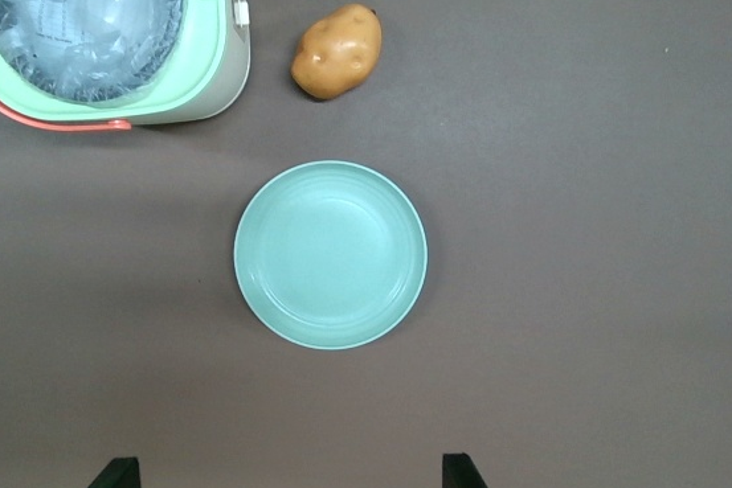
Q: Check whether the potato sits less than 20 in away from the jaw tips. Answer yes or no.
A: yes
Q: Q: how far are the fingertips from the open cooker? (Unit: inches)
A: Measured from the fingertips, the open cooker is 12.6 in away.
